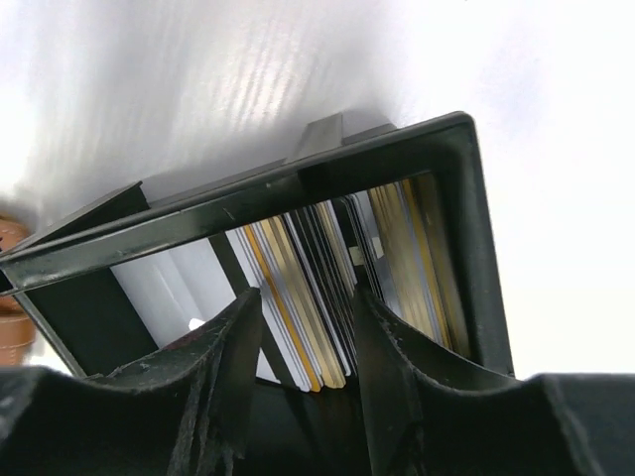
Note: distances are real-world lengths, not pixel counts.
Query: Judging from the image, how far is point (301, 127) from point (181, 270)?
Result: 0.086 meters.
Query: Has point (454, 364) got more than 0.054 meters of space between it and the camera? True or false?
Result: True.
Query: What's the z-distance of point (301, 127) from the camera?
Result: 0.156 meters.
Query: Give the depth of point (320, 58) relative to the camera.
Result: 0.146 meters.
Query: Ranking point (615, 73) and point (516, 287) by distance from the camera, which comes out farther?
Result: Point (516, 287).
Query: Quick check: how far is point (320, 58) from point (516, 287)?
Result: 0.133 meters.
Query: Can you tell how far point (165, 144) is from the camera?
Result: 0.162 meters.
